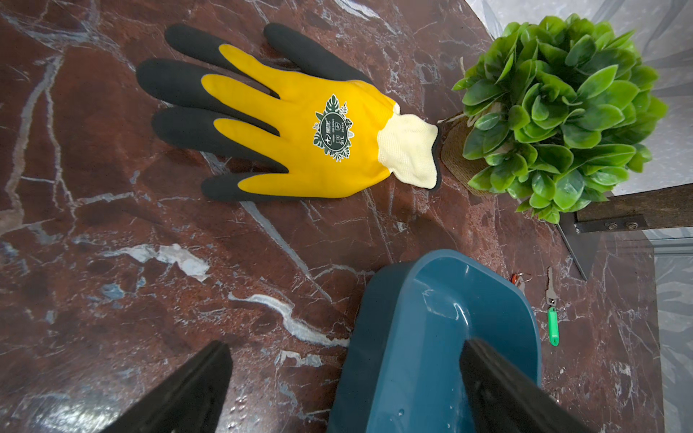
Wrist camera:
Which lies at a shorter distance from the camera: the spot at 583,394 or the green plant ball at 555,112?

green plant ball at 555,112

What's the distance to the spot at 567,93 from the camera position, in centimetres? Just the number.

15.7

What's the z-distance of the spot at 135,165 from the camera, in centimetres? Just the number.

15.2

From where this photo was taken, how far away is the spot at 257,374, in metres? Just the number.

0.166

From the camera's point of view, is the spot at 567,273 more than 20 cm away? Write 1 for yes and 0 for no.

1

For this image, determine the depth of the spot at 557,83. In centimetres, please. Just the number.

15.6

